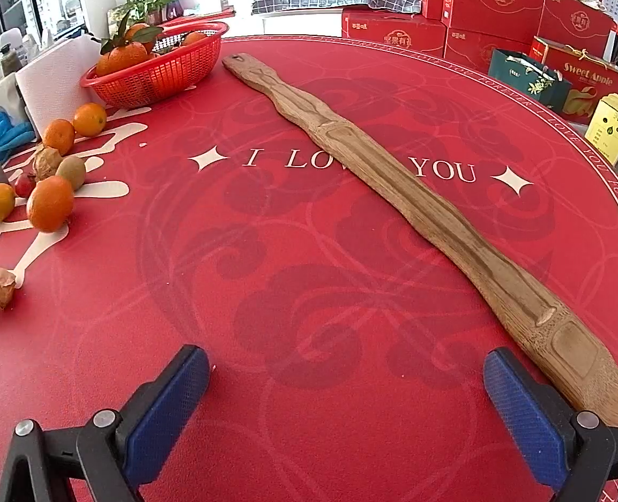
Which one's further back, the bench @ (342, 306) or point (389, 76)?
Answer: point (389, 76)
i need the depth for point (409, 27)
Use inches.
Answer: ~41.1 inches
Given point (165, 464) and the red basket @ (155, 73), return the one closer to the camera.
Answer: point (165, 464)
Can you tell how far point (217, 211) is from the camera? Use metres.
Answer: ~0.169 metres
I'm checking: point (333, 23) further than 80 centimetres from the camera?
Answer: yes
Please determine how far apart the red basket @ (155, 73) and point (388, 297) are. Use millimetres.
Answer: ~272 millimetres
